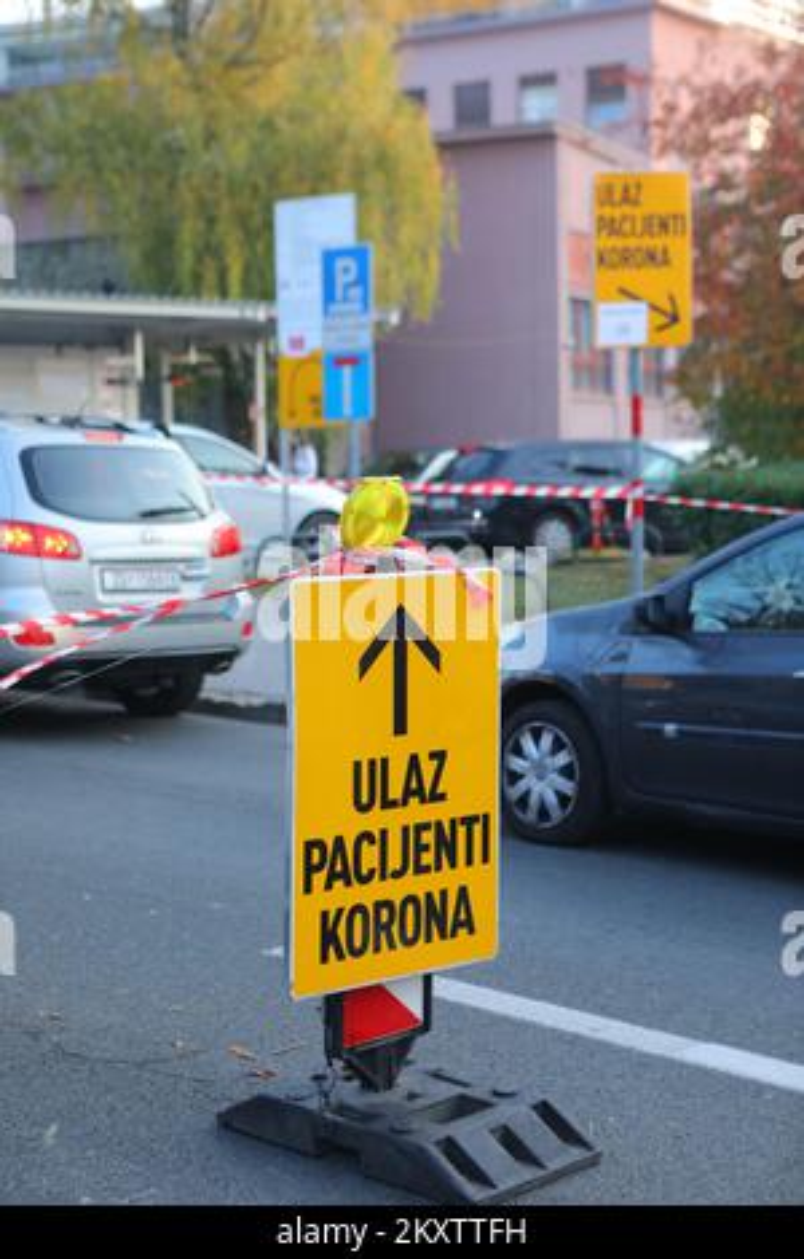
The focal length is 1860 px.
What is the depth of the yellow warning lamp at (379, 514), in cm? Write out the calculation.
Edges: (374, 476), (374, 550)
Real size: about 19.0 cm
Size in pixels = 550 - 476 = 74 px
Distance = focal length * real size / size in pixels = 1860 * 19.0 / 74 = 477.6 cm
